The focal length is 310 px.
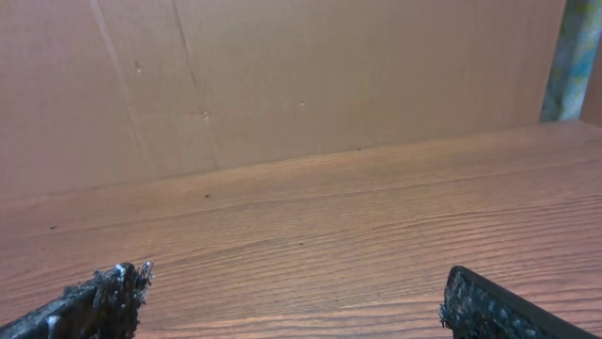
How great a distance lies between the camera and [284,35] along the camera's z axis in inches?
21.35

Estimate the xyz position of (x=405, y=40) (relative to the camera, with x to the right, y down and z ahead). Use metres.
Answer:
(0.194, -0.230, 0.547)

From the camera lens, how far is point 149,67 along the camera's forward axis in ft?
1.843

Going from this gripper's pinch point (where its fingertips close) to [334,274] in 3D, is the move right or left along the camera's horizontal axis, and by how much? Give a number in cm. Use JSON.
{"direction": "right", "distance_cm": 4.0}

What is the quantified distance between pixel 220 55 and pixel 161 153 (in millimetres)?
240

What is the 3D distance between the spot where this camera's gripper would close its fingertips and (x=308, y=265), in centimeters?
27.3

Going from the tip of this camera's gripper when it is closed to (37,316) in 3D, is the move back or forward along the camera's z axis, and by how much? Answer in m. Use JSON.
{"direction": "back", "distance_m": 0.035}

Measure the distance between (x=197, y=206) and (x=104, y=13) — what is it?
37.0 centimetres

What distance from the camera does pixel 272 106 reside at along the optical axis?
596mm

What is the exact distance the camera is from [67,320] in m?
0.063

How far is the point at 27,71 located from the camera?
0.560 meters

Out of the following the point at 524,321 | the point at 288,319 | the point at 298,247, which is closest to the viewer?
the point at 524,321

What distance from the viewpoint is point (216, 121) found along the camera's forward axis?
0.606m

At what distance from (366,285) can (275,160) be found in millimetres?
374

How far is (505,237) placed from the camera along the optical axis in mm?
346

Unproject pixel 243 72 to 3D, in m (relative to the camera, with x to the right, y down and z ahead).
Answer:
(-0.103, -0.179, 0.568)

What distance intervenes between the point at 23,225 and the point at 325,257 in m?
0.566

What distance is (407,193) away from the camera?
45.8 cm

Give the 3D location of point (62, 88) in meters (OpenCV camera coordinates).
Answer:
(-0.448, -0.152, 0.574)

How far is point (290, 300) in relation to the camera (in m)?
0.314

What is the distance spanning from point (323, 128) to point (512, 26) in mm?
381

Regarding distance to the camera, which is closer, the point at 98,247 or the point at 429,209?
the point at 429,209

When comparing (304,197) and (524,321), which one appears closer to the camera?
(524,321)

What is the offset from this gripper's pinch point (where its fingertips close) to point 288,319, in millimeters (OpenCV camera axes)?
(-10, 111, 199)

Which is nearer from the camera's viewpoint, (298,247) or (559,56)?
(298,247)

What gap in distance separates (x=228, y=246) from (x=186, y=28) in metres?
0.386

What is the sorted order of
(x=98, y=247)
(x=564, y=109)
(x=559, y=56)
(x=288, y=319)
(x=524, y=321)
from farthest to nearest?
1. (x=564, y=109)
2. (x=559, y=56)
3. (x=98, y=247)
4. (x=288, y=319)
5. (x=524, y=321)
